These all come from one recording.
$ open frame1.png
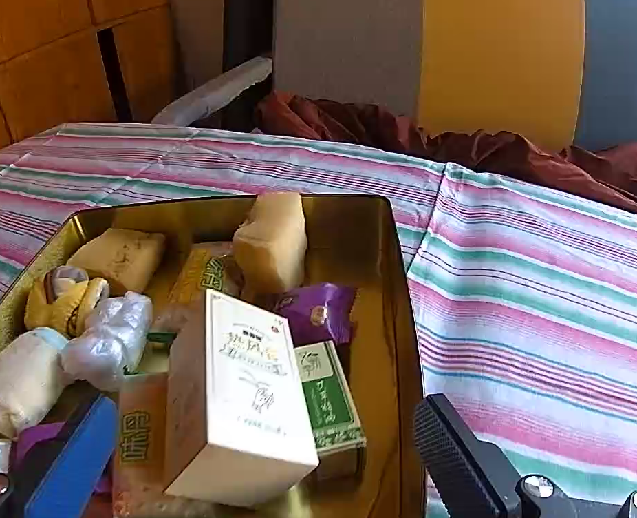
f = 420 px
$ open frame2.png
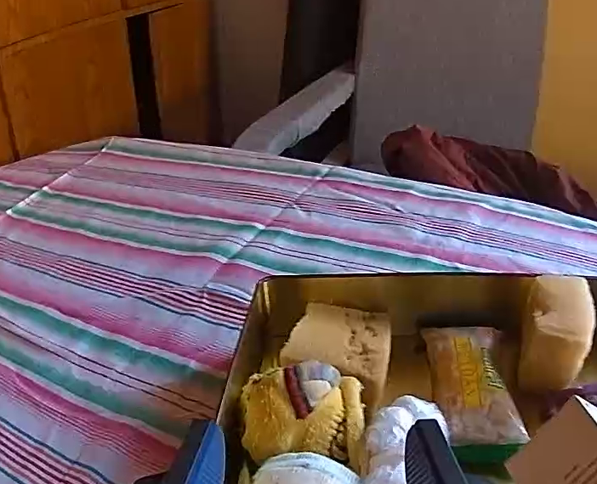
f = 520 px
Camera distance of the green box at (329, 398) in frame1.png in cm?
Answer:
20.1 cm.
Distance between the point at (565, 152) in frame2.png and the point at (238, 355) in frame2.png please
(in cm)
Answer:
88.6 cm.
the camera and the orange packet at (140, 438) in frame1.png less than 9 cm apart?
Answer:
No.
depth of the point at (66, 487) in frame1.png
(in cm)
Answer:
7.2 cm.
